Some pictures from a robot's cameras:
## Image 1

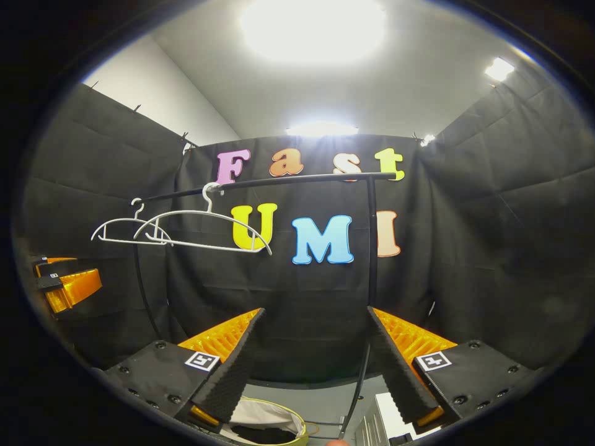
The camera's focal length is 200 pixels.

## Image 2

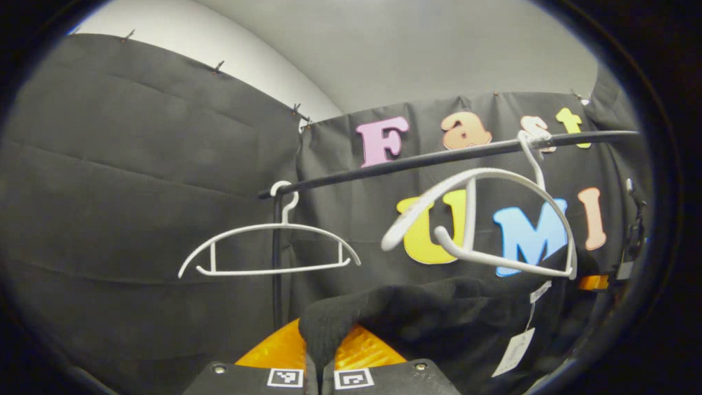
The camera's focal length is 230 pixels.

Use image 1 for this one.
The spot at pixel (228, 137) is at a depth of 2.97 m.
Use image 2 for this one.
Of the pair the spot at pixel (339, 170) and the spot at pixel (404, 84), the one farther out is the spot at pixel (404, 84).
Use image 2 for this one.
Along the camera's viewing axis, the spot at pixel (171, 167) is 0.57 m out.
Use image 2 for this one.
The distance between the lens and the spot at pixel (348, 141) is 1.20 m.
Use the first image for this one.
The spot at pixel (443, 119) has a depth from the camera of 2.00 m.
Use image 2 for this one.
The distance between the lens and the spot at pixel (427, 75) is 2.26 m.
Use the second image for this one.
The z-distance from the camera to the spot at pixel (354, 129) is 1.21 m.
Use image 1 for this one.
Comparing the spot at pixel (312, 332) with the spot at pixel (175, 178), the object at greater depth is the spot at pixel (175, 178).
